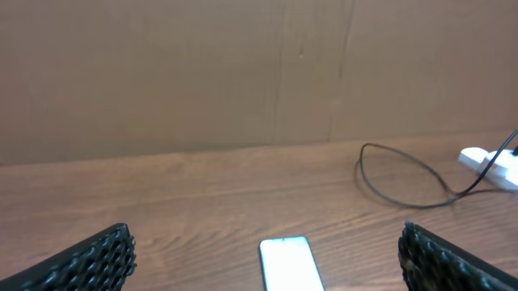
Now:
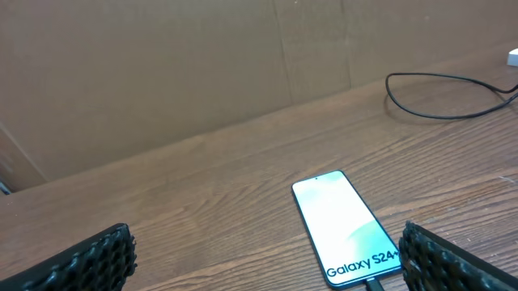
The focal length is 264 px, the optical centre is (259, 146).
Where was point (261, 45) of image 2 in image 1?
[259, 86]
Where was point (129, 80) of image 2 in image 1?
[119, 86]
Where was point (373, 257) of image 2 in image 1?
out of view
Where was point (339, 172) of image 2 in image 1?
[304, 238]
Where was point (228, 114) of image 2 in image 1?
[211, 139]
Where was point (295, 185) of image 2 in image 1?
[262, 243]
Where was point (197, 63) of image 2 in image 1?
[194, 87]
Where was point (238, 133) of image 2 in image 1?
[217, 163]
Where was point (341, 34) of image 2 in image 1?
[332, 94]
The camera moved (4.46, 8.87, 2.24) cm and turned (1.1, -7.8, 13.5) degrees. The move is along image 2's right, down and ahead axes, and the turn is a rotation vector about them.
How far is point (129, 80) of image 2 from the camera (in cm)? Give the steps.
Match in image 1: (119, 86)
Lens distortion: small
With the camera's turn undone = (119, 86) rotated by (-1.1, 7.8, -13.5) degrees = (154, 123)
Parallax in y = 123 - 80 = 43 px
Pixels from centre = 123 - 146 = -23 px
Depth = (focal length * move down - pixels from centre * move ahead) / parallax = (264 * 8.87 - (-23) * 2.24) / 43 = (2341.68 - (-51.52)) / 43 = 2393.2 / 43 = 55.7 cm
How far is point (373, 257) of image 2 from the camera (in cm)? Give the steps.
Match in image 1: out of view, so can't triangulate
Estimated depth: about 24.8 cm
